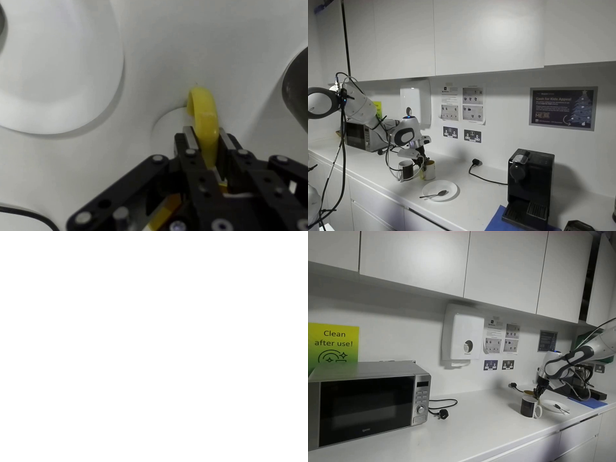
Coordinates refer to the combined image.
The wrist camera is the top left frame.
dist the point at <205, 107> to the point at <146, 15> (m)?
0.089 meters
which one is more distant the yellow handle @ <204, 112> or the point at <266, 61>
the point at <266, 61>
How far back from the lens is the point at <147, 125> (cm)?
24.3 centimeters
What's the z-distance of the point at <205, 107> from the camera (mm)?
160 millimeters
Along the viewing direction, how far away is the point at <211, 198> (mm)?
84 millimeters
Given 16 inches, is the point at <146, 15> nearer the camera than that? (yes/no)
yes
